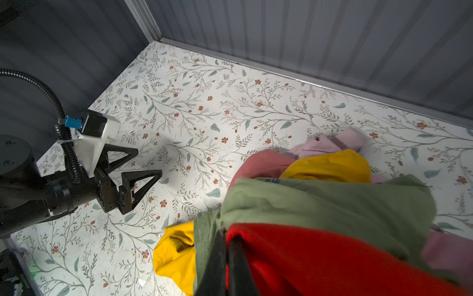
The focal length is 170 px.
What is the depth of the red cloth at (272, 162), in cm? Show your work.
True size ≈ 11.1 cm
Opposite edges: (236, 172), (293, 158)
Apparent size = sqrt((293 - 236)^2 + (172 - 158)^2) = 59 px
Depth = focal length * true size / apparent size = 170 * 11.1 / 59 = 32.0 cm
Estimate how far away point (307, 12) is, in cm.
36.1
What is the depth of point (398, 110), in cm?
36.8
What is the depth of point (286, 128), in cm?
40.3
